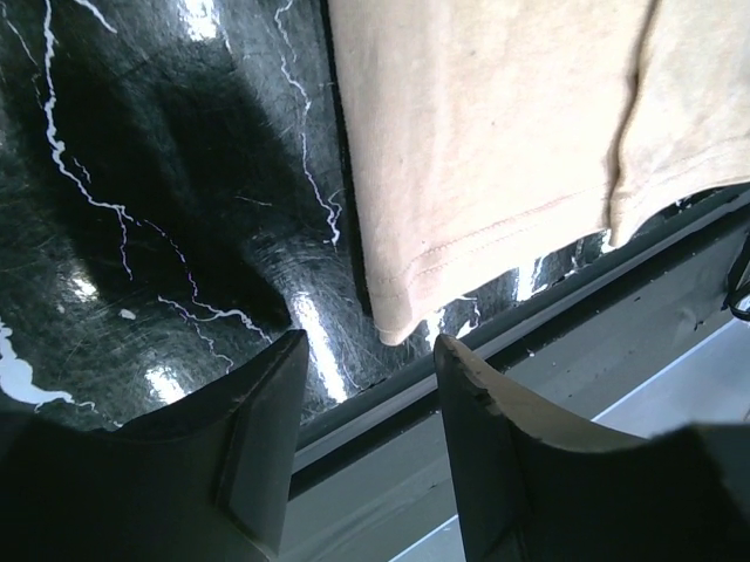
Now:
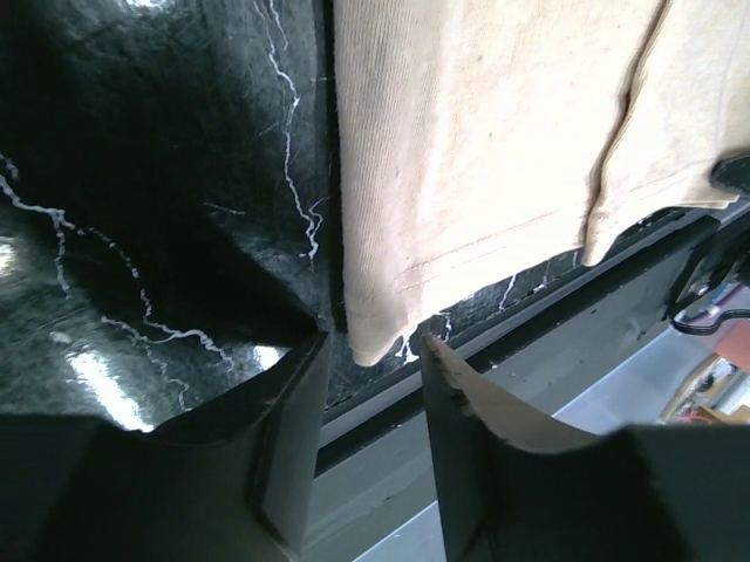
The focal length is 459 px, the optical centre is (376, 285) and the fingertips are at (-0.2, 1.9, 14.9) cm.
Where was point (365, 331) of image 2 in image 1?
[387, 311]
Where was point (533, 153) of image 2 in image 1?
[541, 138]
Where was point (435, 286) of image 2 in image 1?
[454, 268]
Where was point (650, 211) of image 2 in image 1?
[689, 192]
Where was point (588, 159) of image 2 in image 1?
[603, 142]
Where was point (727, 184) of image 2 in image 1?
out of view
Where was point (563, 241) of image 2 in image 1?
[587, 225]
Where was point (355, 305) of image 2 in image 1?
[375, 285]
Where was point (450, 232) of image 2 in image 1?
[464, 217]
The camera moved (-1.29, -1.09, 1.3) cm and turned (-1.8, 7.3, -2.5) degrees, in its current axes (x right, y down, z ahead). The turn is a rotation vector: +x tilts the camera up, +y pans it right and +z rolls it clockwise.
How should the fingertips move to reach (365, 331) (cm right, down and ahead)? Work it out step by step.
Match in image 1: (387, 311)
Lens distortion: small
With the camera's turn undone = (387, 311) rotated by (1.8, -7.3, 2.5) degrees = (328, 296)
Disparity in x = 328 - 365 = -37 px
Pixels from centre = 328 - 376 = -48 px
Depth = (focal length * move right - pixels from centre * move ahead) / disparity = (459 * (-1.29) - (-48) * 1.3) / (-37) = (-592.11 - (-62.4)) / (-37) = -529.71 / (-37) = 14.3 cm
Right of the camera = (x - centre x) * depth / focal length = (365 - 376) * 14.3 / 459 = -0.3 cm
Down from the camera = (y - centre y) * depth / focal length = (331 - 285) * 14.3 / 459 = 1.4 cm
Offset = (right, down, depth) - fingertips = (-0.3, 1.4, 14.3) - (-0.2, 1.9, 14.9) = (-0.1, -0.5, -0.6) cm
If I closed now, would that point be between the fingertips? yes
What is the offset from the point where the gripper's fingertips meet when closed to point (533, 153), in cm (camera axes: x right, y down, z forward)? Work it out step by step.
Match in image 1: (541, 138)
Lens distortion: small
With the camera's turn undone = (541, 138) rotated by (1.8, -7.3, 2.5) degrees = (485, 134)
Disparity in x = 485 - 533 = -48 px
Pixels from centre = 485 - 376 = 109 px
Depth = (focal length * move right - pixels from centre * move ahead) / disparity = (459 * (-1.29) - 109 * 1.3) / (-48) = (-592.11 - 141.7) / (-48) = -733.81 / (-48) = 15.3 cm
Right of the camera = (x - centre x) * depth / focal length = (533 - 376) * 15.3 / 459 = 5.2 cm
Down from the camera = (y - centre y) * depth / focal length = (153 - 285) * 15.3 / 459 = -4.4 cm
Offset = (right, down, depth) - fingertips = (5.2, -4.4, 15.3) - (-0.2, 1.9, 14.9) = (5.4, -6.3, 0.4) cm
If I closed now, would that point be between the fingertips? no
